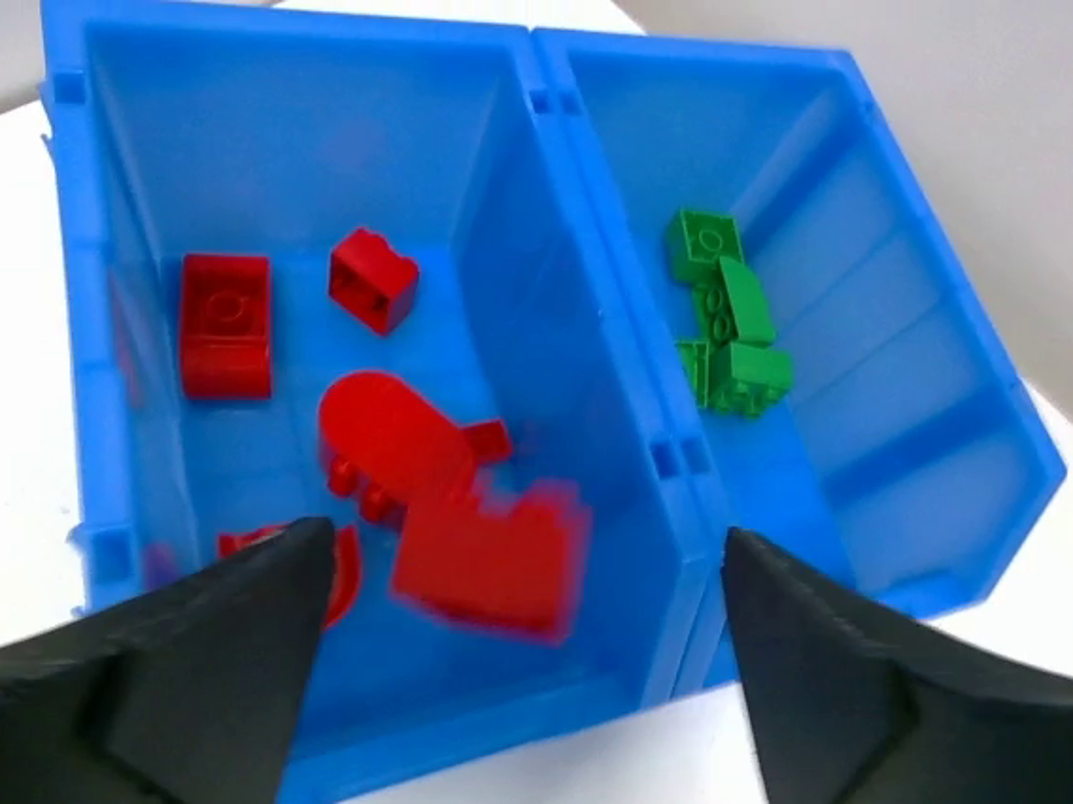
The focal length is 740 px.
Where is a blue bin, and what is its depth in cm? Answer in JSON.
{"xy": [518, 159], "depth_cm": 26.5}
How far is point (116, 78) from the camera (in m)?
0.225
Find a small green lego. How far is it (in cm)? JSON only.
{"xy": [701, 236], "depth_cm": 37.4}
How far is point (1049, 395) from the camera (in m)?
0.479
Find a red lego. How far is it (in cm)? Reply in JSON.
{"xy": [223, 287], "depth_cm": 28.7}
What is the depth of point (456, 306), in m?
0.339
